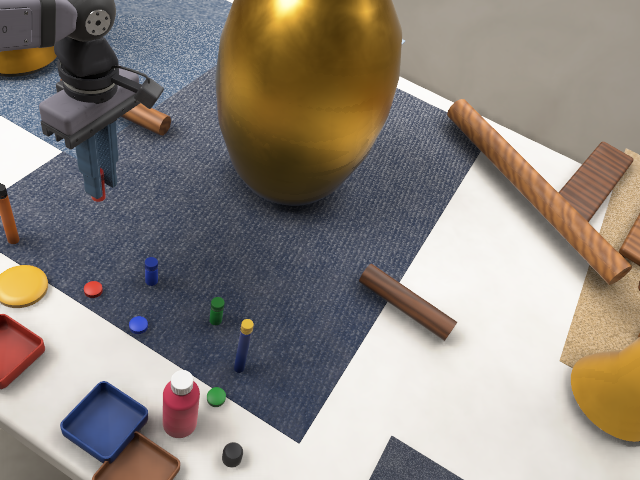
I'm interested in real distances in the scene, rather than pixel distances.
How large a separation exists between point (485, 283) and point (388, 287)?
0.221m

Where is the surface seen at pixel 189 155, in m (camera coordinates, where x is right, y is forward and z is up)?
(-0.265, 1.234, 0.171)

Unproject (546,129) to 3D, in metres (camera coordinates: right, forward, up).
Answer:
(1.010, 2.713, 0.493)

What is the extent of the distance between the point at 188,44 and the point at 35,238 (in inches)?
26.82

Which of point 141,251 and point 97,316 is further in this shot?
point 141,251

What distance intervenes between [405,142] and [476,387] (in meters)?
0.616

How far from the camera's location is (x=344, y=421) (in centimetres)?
92.1

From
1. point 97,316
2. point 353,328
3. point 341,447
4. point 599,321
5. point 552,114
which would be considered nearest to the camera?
point 341,447

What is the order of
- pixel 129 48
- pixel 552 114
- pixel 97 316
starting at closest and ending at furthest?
pixel 97 316, pixel 129 48, pixel 552 114

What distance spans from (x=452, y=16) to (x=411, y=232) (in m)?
1.732

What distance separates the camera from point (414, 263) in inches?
45.72

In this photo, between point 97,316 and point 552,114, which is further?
point 552,114

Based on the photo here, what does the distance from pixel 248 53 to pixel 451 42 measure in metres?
1.981

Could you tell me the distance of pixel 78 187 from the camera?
112.1 centimetres

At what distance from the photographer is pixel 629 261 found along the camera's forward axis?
128.3cm

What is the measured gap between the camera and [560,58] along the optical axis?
249.9 cm

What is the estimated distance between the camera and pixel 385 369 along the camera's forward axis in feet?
3.265

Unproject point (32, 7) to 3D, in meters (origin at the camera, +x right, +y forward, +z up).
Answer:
(-0.289, 0.611, 0.234)

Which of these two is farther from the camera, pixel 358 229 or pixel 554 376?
pixel 358 229

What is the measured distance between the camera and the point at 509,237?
4.136 feet

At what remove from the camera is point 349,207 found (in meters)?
1.225

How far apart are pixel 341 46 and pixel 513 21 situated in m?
1.884

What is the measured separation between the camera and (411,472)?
885 mm
